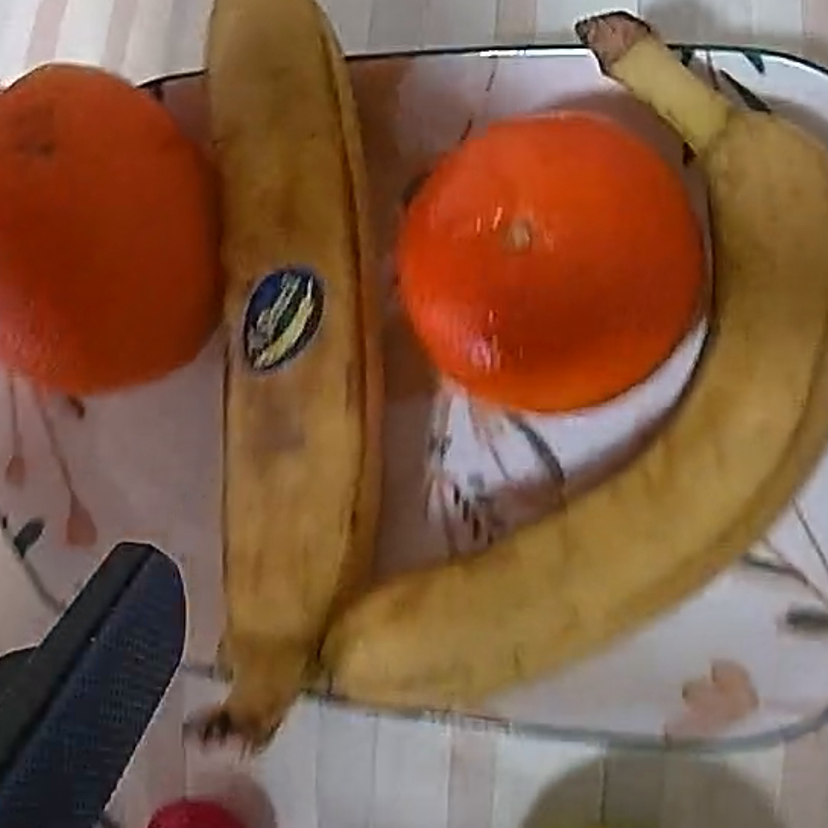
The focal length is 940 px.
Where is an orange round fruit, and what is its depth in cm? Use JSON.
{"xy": [549, 255], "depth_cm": 18.0}
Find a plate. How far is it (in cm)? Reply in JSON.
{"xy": [777, 646], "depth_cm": 19.5}
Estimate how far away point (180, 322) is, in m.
0.209
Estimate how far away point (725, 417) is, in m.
0.185
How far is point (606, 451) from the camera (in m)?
0.220
